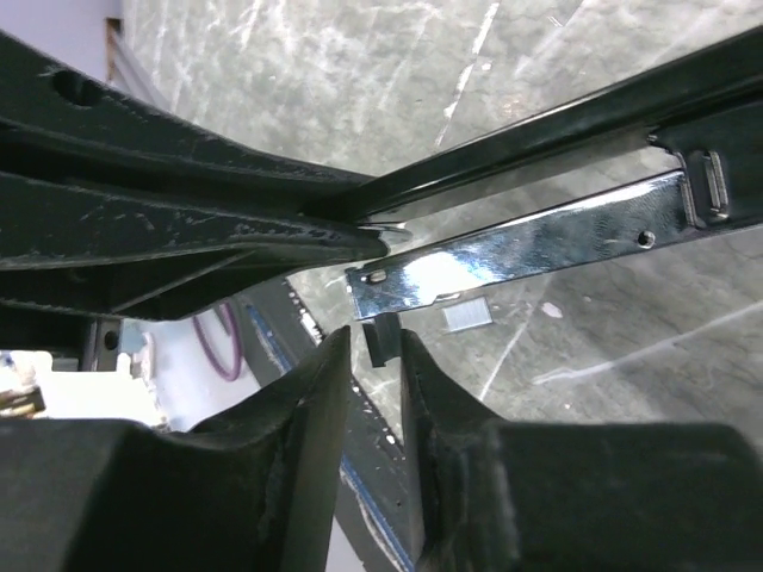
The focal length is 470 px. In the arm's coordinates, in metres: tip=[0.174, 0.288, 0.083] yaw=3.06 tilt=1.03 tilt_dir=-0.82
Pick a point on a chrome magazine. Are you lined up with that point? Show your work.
Chrome magazine: at (525, 244)
Where the gripper would land, going straight down: (512, 300)
Offset right in the image ≈ 0.049 m
Offset up in the image ≈ 0.037 m
Image right, in the arm's axes = (cos(yaw), sin(yaw)) = (cos(3.06), sin(3.06)) = (-0.997, 0.082)
Image up, in the arm's axes = (-sin(yaw), cos(yaw)) = (-0.082, -0.997)
Move = offset right × image right + offset up × image up = 0.049 × (-0.997, 0.082) + 0.037 × (-0.082, -0.997) = (-0.052, -0.033) m
New position = tip + move = (0.174, 0.288) + (-0.052, -0.033) = (0.122, 0.255) m
Distance to move = √((-0.052)² + (-0.033)²) = 0.062 m
Lined up (within 0.02 m)? 0.062 ≥ 0.02, so no
